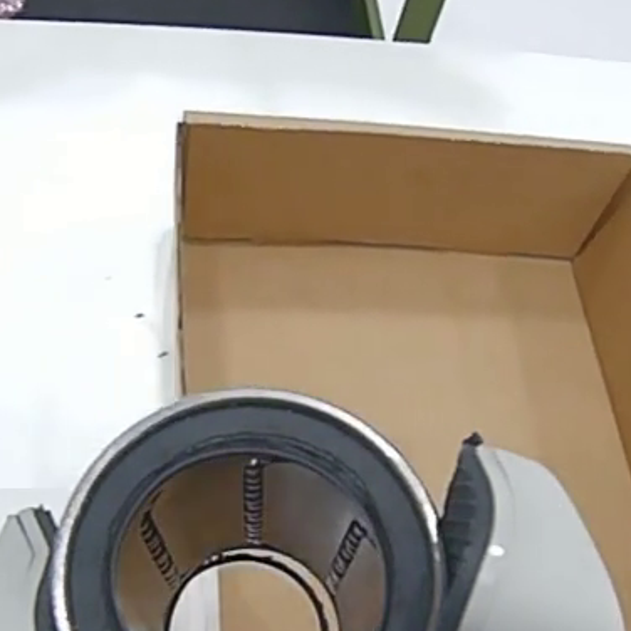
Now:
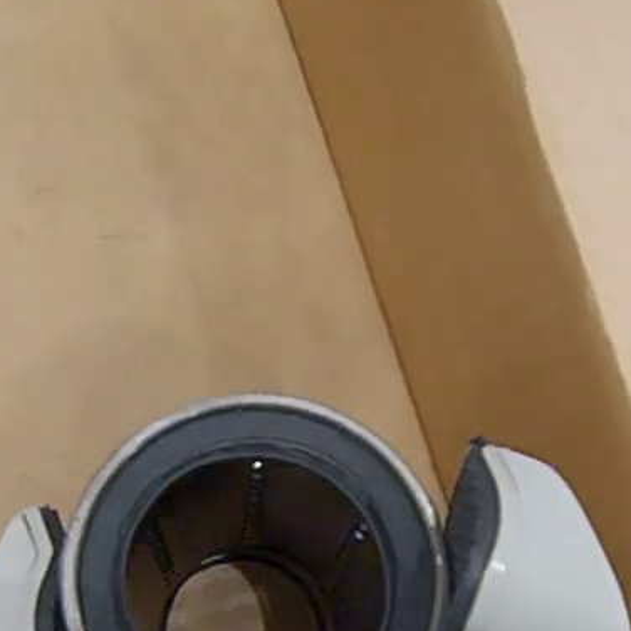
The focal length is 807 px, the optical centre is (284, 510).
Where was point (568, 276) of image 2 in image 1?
out of view
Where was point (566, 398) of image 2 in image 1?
out of view
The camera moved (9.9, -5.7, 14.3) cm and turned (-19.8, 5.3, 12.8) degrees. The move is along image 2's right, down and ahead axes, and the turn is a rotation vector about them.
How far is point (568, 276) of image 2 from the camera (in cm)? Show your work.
In image 1: out of view, so can't triangulate
Estimated depth ~ 13.2 cm
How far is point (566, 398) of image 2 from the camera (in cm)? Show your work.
In image 1: out of view, so can't triangulate
Estimated depth ~ 14.0 cm
